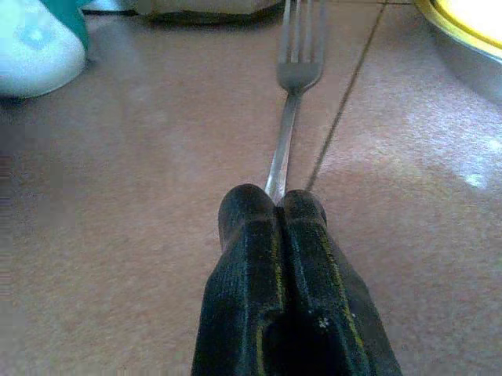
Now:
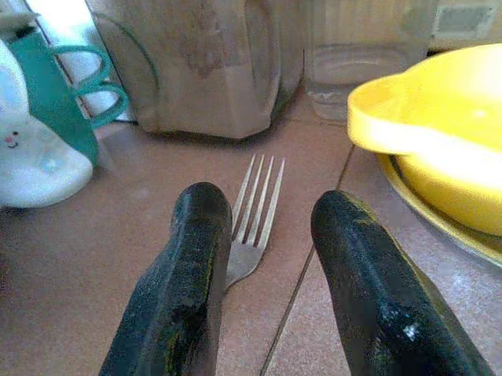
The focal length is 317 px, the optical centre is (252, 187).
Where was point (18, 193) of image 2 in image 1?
[4, 73]
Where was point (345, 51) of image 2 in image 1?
out of view
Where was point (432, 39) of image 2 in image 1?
out of view
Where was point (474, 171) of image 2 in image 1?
out of view
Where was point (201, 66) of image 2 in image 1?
out of view
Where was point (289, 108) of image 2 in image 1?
out of view
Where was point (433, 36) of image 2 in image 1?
out of view
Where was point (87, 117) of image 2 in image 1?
out of view
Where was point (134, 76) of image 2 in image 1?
out of view
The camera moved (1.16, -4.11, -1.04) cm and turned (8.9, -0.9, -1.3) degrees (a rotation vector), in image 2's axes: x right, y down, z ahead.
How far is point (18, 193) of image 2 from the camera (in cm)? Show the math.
In image 1: (4, 73)
Lens distortion: small
Without the rotation = (4, 73) rotated by (-8.9, 0.9, 1.3) degrees = (24, 122)
Shift in y = 122 - 193 = -71 px
Pixels from centre = 122 - 187 = -65 px
Depth = (focal length * move down - pixels from centre * move ahead) / shift = (317 * (-4.11) - (-65) * (-1.04)) / (-71) = (-1302.87 - 67.6) / (-71) = -1370.47 / (-71) = 19.3 cm
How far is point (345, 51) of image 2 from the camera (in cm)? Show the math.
In image 1: out of view, so can't triangulate
Depth ~ 23.1 cm
